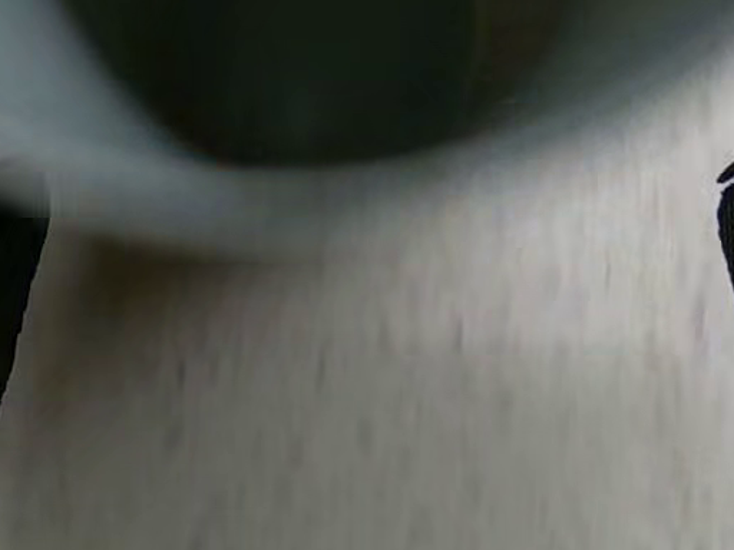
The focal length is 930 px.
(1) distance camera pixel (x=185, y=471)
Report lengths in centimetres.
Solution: Roughly 15.8 centimetres
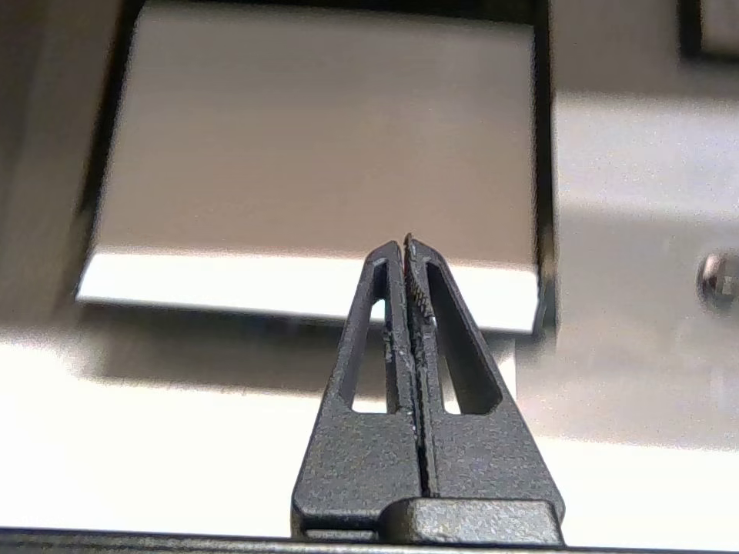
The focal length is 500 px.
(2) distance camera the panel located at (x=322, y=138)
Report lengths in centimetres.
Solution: Roughly 24.1 centimetres
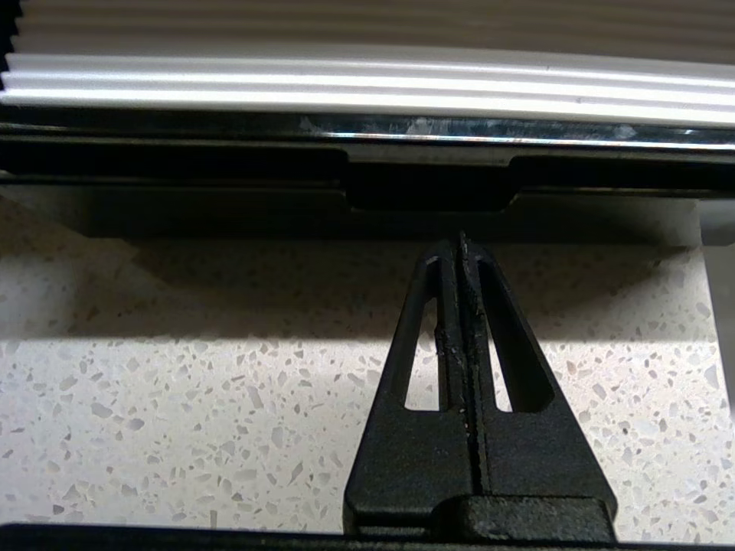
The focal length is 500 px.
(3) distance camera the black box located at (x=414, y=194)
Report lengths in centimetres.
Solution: Roughly 14.1 centimetres
